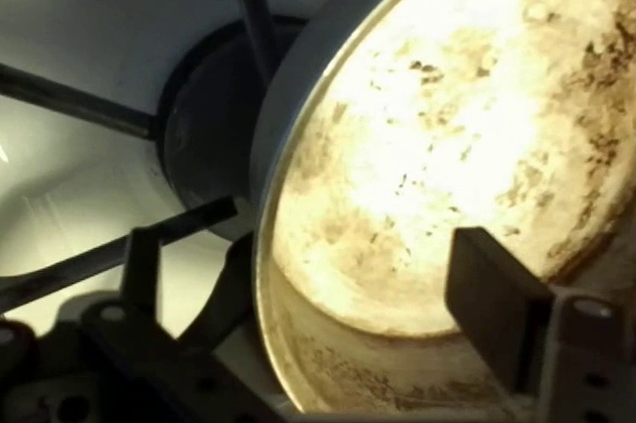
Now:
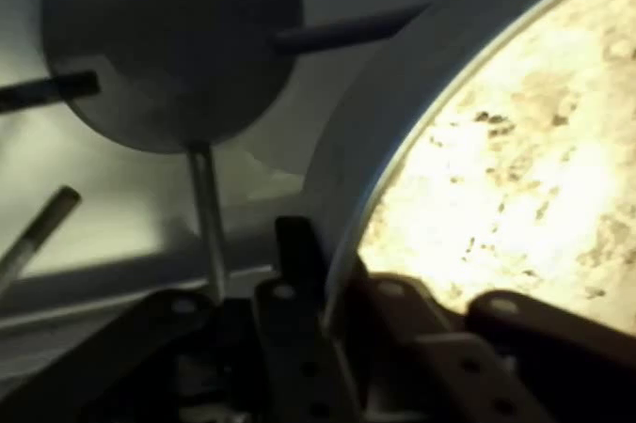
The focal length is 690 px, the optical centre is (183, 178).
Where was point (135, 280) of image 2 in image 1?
hidden
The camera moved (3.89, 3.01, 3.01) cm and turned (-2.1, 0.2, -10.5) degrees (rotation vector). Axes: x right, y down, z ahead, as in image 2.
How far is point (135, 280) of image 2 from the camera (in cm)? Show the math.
Match in image 1: hidden, so can't triangulate
Estimated depth ≈ 26.1 cm
